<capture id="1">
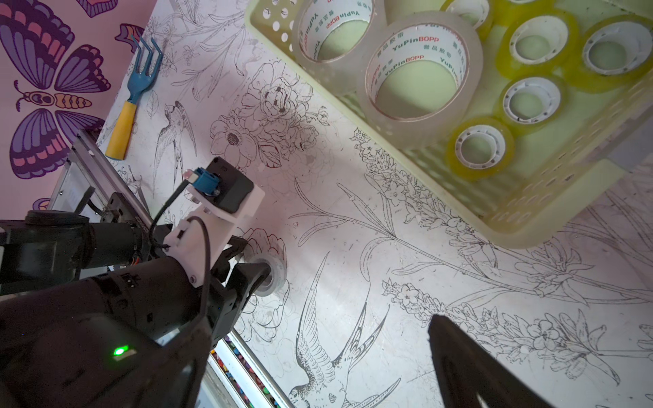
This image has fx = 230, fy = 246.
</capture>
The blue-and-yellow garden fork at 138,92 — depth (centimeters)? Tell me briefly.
Somewhere near 41.6 centimeters.
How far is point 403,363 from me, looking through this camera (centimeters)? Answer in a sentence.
I'd say 21.9 centimeters.
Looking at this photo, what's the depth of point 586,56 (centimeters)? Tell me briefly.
Estimated at 17.4 centimeters.
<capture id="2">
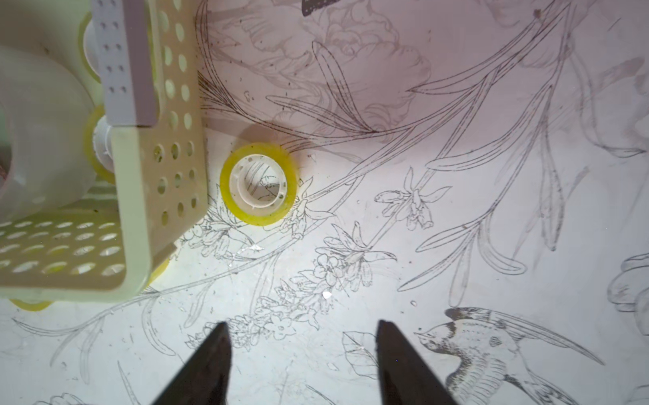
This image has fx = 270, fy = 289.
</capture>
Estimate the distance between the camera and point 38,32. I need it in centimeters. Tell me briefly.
Roughly 15.6 centimeters from the viewpoint.
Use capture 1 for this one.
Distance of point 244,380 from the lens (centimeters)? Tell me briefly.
Estimated at 28.6 centimeters.
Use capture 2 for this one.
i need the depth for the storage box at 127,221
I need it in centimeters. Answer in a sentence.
That's 9.8 centimeters.
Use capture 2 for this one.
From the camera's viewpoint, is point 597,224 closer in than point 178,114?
no
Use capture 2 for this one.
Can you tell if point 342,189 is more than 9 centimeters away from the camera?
yes
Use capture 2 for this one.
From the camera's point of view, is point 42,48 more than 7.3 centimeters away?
yes
